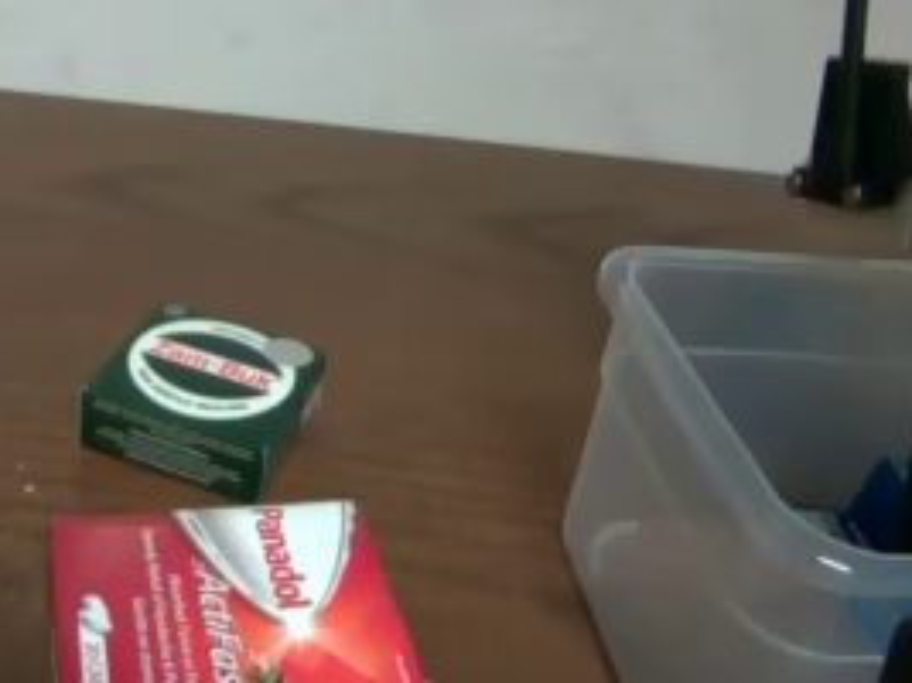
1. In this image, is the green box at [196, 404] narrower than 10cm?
Yes.
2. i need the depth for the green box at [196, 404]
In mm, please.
~357mm.
